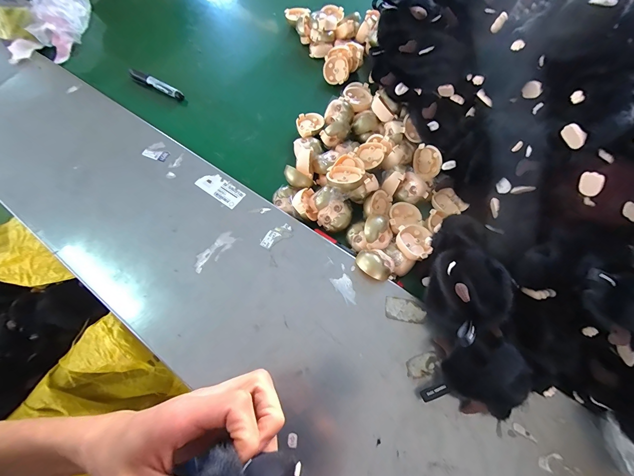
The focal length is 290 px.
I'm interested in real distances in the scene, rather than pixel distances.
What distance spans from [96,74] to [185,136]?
1.480ft

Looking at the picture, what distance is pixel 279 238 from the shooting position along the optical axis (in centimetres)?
39.8

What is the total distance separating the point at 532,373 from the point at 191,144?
56.6 centimetres

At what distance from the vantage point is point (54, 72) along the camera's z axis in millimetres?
570

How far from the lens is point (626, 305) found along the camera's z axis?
24.4 centimetres

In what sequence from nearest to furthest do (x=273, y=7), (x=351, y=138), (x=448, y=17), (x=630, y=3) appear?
(x=630, y=3)
(x=448, y=17)
(x=351, y=138)
(x=273, y=7)

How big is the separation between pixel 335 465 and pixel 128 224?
0.406m

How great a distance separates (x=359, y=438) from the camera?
0.302 meters

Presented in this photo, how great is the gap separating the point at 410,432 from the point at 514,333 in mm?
155

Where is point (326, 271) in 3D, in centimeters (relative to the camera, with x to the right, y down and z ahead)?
(1.3, 4.3, 37.3)

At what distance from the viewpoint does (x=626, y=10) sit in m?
0.291

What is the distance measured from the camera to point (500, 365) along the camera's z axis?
0.277 meters

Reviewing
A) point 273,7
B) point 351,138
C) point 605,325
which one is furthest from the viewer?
point 273,7

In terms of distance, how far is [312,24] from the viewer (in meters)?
0.557

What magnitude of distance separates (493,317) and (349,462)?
206 mm

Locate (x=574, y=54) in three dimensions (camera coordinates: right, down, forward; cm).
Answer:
(28.1, -20.0, 31.6)

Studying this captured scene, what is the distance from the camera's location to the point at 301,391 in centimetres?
32.2

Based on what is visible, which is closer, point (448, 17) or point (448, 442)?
point (448, 442)

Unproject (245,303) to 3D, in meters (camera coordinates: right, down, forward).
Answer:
(-0.090, 0.082, 0.364)

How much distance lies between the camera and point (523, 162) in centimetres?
34.7

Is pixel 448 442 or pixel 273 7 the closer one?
pixel 448 442

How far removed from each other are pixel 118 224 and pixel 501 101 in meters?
0.550

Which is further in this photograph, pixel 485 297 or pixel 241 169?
pixel 241 169
